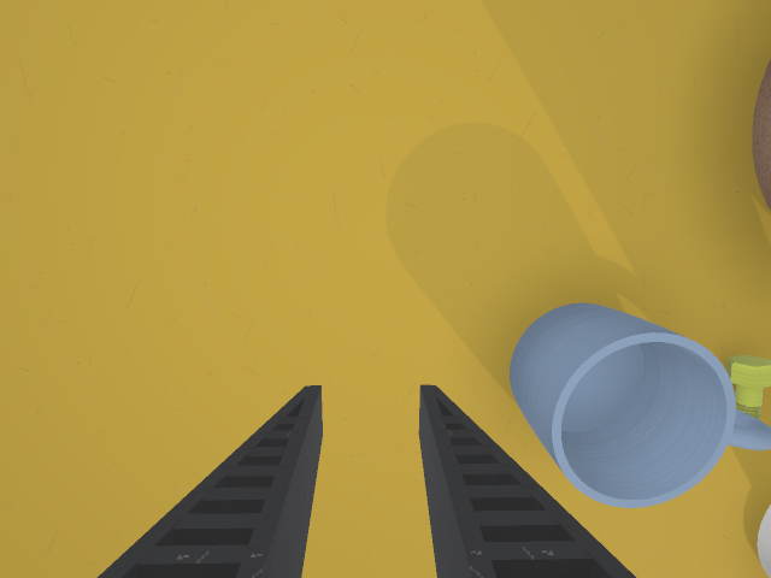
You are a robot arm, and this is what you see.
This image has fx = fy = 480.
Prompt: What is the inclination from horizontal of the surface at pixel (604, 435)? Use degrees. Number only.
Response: 86

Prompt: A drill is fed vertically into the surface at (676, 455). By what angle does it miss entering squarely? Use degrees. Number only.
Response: 90

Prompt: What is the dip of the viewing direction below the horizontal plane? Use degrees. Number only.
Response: 78

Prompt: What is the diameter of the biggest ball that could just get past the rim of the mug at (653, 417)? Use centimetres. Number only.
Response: 7.1

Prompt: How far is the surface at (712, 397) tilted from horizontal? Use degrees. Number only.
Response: 90

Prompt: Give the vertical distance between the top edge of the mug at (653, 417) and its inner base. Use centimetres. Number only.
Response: 5.6

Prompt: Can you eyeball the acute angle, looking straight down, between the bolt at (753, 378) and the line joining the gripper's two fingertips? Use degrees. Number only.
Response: 85

